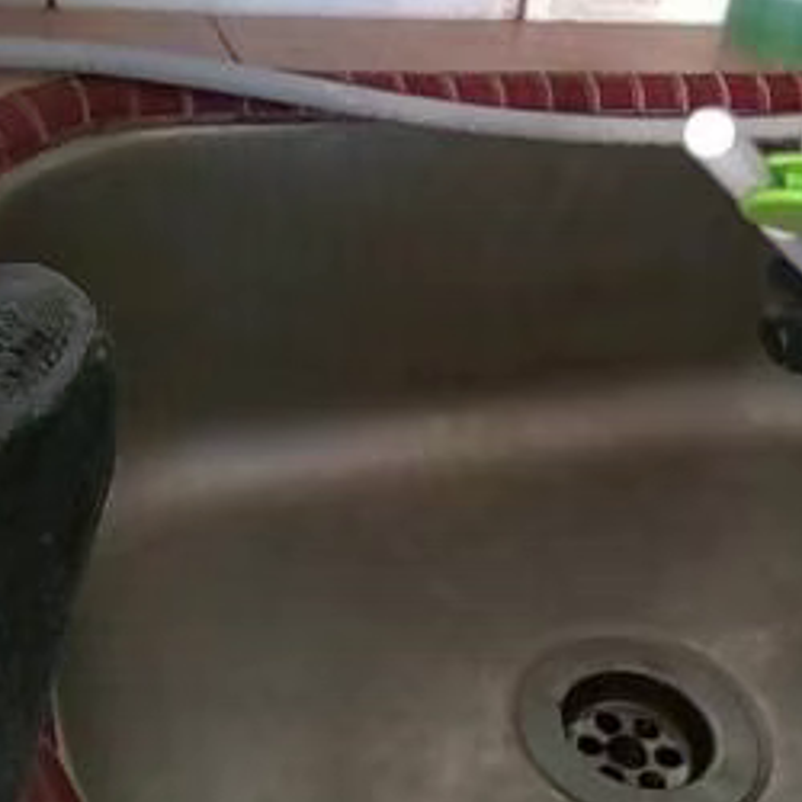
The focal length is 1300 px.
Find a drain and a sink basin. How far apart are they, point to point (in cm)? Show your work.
Drain: pixel (639, 733), depth ≈ 43.5 cm
Sink basin: pixel (505, 604), depth ≈ 46.8 cm
Difference across the image ≈ 5.7 cm
Depth difference = 46.8 - 43.5 = 3.3 cm
Distance = √(difference across the image² + depth difference²) = √(5.7² + 3.3²) = 6.6 cm
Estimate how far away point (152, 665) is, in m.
0.413
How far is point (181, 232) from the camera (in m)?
0.431
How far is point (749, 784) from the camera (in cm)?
42.1
